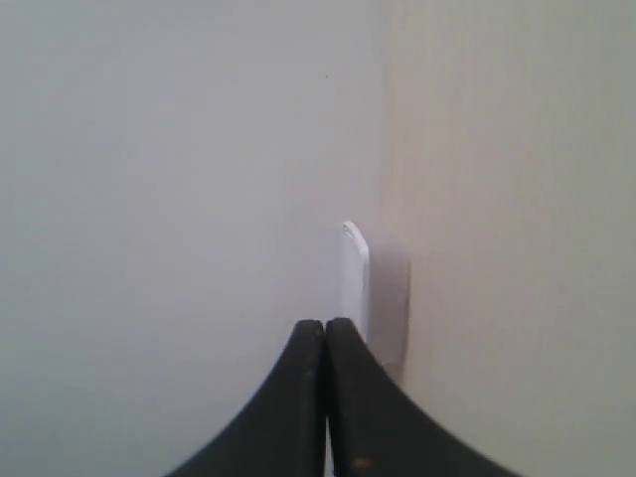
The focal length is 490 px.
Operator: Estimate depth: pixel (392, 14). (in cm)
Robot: The depth is 63.3 centimetres.
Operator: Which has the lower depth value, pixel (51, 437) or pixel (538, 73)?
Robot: Pixel (538, 73) is nearer.
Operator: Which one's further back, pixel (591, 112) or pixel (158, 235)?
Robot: It's pixel (158, 235).
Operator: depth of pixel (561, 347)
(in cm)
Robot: It's 33.9 centimetres away.
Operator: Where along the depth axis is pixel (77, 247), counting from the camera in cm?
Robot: Roughly 64.8 centimetres.
